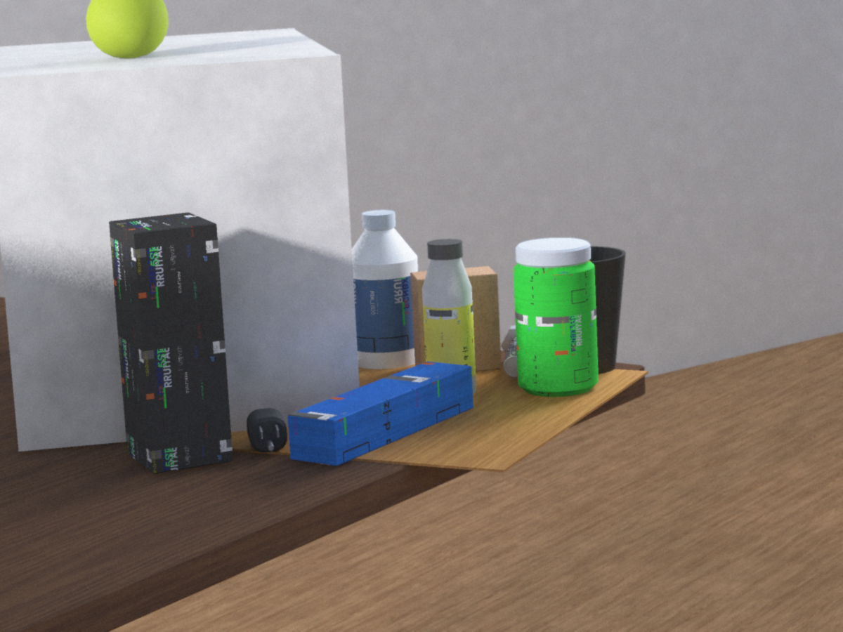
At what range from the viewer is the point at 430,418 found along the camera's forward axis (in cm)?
180.8

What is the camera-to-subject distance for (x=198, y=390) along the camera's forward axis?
171.3 centimetres

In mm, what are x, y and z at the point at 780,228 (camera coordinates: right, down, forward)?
(950, -232, 5893)

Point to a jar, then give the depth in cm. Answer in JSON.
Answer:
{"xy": [556, 317], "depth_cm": 186.5}

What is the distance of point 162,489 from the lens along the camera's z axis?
1.675m

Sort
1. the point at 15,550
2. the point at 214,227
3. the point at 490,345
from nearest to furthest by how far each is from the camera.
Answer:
1. the point at 15,550
2. the point at 214,227
3. the point at 490,345

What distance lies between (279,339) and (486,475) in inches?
121.38

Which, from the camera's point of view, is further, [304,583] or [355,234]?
[355,234]

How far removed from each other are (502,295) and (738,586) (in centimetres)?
147.0

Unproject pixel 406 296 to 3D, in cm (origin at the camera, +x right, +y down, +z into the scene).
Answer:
(-1.4, -1.8, 201.5)

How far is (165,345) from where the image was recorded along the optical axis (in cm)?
169.6

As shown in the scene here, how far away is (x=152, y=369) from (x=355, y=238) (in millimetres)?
3417

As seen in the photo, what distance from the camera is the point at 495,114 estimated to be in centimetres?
529.0

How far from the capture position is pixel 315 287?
1.813 m

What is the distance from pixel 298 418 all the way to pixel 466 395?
0.620 ft

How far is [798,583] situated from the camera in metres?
4.071

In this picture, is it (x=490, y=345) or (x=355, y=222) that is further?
(x=355, y=222)

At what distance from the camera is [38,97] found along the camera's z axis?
5.725 feet
